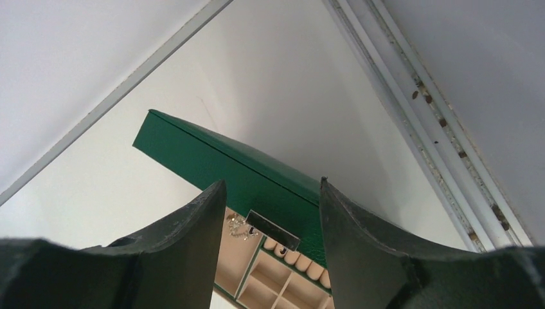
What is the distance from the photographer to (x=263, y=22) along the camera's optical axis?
0.380 meters

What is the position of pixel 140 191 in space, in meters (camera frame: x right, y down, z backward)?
(-0.237, 0.065, -0.485)

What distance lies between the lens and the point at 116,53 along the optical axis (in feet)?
1.347

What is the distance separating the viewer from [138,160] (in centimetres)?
48.2

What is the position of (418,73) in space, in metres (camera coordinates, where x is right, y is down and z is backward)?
(0.169, -0.095, -0.324)

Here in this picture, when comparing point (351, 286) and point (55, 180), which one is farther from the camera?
point (55, 180)

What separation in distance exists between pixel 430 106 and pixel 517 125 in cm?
8.3

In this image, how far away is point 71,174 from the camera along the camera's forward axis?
0.552 meters

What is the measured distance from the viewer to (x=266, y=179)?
6.14 inches

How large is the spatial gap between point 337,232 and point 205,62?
0.376m

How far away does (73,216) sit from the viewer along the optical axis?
1.832ft

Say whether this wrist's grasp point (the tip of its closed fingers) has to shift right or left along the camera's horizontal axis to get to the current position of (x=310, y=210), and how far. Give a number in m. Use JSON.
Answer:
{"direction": "right", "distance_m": 0.021}

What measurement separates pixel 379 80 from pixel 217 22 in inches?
9.69

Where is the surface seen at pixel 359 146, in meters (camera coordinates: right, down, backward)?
(0.106, -0.010, -0.346)

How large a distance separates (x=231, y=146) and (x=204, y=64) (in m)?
0.295

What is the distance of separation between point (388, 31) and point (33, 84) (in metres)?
0.488

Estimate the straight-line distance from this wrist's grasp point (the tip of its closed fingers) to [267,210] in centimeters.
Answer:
1.5

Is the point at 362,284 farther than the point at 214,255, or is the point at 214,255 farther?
the point at 214,255

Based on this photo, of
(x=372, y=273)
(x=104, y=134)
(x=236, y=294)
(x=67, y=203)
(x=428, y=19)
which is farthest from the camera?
(x=67, y=203)

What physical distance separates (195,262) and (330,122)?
0.962 feet

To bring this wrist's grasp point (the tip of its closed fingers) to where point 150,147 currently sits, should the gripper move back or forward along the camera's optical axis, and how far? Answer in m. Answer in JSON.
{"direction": "forward", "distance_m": 0.026}

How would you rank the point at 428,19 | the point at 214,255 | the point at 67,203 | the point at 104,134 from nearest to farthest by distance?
the point at 214,255 → the point at 428,19 → the point at 104,134 → the point at 67,203

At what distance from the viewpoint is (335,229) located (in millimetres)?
109

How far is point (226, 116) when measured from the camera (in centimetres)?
41.1

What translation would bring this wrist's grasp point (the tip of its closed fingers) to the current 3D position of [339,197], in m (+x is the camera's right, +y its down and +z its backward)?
(0.029, 0.001, 0.031)

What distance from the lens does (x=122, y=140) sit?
49.2 centimetres

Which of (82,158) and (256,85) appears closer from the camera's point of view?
(256,85)
